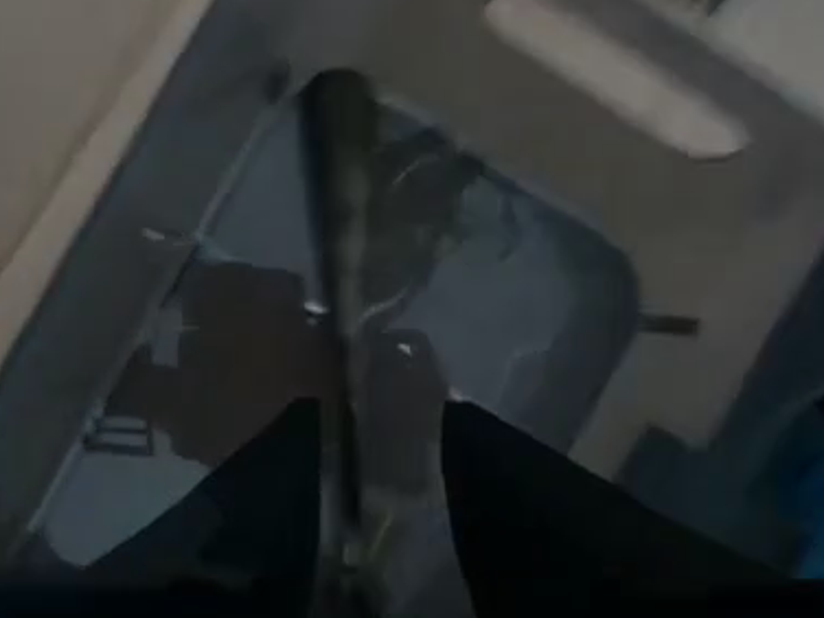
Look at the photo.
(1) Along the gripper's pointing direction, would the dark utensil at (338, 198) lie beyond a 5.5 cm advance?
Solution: yep
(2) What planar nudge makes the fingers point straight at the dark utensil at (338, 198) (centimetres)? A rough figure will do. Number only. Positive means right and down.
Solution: [-1, -2]
